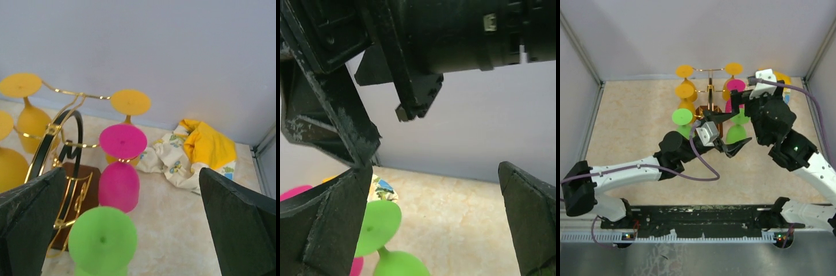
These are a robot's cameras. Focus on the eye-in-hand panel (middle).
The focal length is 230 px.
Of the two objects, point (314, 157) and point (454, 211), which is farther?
point (314, 157)

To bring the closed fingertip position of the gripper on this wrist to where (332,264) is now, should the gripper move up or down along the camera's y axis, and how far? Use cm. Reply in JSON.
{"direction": "down", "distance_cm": 3.4}

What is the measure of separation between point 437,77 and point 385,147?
76.6cm

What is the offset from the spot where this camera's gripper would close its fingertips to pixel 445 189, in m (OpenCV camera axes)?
(0.072, 0.138, 0.532)

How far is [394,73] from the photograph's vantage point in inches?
4.64

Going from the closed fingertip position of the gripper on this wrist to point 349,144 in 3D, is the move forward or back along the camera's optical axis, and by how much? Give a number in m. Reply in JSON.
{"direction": "back", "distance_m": 0.038}

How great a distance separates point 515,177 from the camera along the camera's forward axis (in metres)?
0.114

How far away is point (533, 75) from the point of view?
1.688ft

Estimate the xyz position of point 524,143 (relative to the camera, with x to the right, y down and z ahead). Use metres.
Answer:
(0.299, 0.015, 0.609)

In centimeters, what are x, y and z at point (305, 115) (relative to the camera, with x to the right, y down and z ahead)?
(-6.4, -1.3, 13.3)

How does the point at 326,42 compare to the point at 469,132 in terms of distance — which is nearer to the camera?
the point at 326,42

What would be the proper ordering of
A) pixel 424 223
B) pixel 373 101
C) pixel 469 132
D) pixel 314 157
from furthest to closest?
pixel 373 101
pixel 314 157
pixel 469 132
pixel 424 223

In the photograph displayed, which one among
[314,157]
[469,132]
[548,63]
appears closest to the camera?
[548,63]

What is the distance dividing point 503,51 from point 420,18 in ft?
0.140

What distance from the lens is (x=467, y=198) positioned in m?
0.626

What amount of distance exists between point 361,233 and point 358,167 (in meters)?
0.151

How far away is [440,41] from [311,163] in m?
0.718

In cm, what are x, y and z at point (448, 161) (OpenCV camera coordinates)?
(10.5, 8.3, 77.5)

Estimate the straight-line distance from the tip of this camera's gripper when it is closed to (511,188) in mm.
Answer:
50

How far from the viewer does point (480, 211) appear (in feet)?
1.887

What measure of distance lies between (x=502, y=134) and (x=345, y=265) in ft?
1.942

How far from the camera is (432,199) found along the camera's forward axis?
655mm

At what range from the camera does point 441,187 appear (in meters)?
0.690

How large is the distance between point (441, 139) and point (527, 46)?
64.4cm

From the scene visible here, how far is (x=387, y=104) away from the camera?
78.0 centimetres

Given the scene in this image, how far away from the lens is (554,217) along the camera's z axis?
76 millimetres

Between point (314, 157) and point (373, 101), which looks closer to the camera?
point (314, 157)
